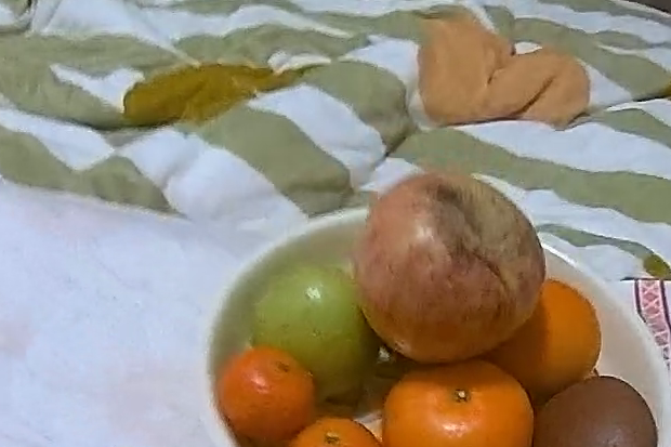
If the image were rotated by two quarter turns, would the brown kiwi sit on the right or left?
Left.

Seen from the reverse side of a transparent slide of this photo, which side of the big reddish apple at pixel (x=447, y=268) is the brown kiwi on: right or left?
Left.

